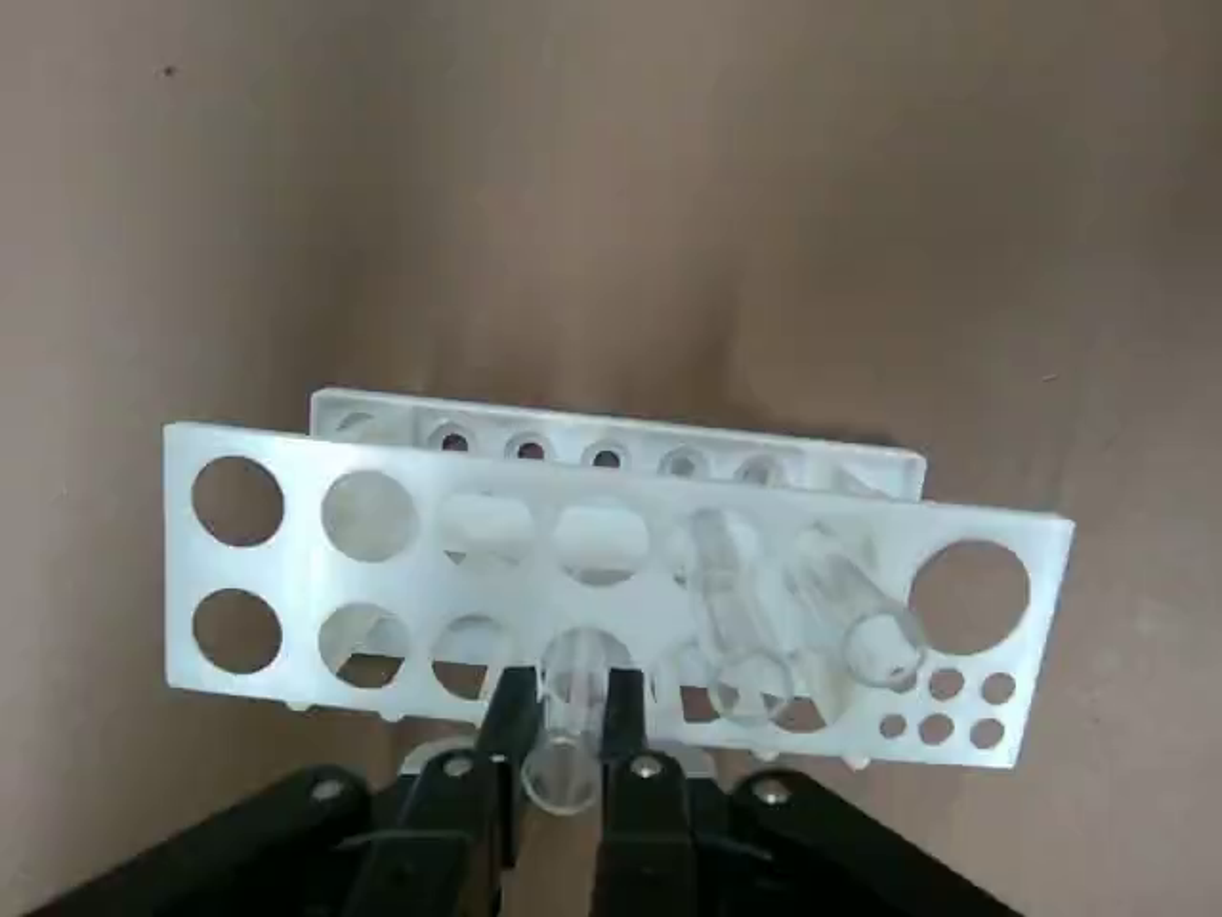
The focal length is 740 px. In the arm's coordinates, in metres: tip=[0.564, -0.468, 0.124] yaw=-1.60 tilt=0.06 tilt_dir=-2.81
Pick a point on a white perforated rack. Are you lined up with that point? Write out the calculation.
White perforated rack: at (516, 600)
Going straight down, the gripper lands at: (575, 708)
Offset right in the image ≈ -0.015 m
Offset up in the image ≈ 0.015 m
Image right, in the arm's axes = (cos(yaw), sin(yaw)) = (cos(-1.60), sin(-1.60)) = (-0.029, -1.000)
Image up, in the arm's axes = (-sin(yaw), cos(yaw)) = (1.000, -0.029)
Move = offset right * image right + offset up * image up = -0.015 * (-0.029, -1.000) + 0.015 * (1.000, -0.029) = (0.015, 0.015) m
New position = tip + move = (0.564, -0.468) + (0.015, 0.015) = (0.579, -0.453) m
Length of the move = sqrt(0.015^2 + 0.015^2) = 0.021 m
Lined up (within 0.02 m)? 0.021 >= 0.02, so no
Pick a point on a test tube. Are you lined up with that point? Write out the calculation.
Test tube: at (749, 669)
Going straight down, the gripper lands at: (575, 708)
Offset right in the image ≈ 0.040 m
Offset up in the image ≈ 0.000 m
Image right, in the arm's axes = (cos(yaw), sin(yaw)) = (cos(-1.60), sin(-1.60)) = (-0.029, -1.000)
Image up, in the arm's axes = (-sin(yaw), cos(yaw)) = (1.000, -0.029)
Move = offset right * image right + offset up * image up = 0.040 * (-0.029, -1.000) + 0.000 * (1.000, -0.029) = (-0.001, -0.040) m
New position = tip + move = (0.564, -0.468) + (-0.001, -0.040) = (0.563, -0.508) m
Length of the move = sqrt((-0.001)^2 + (-0.040)^2) = 0.040 m
Lined up (within 0.02 m)? 0.040 >= 0.02, so no
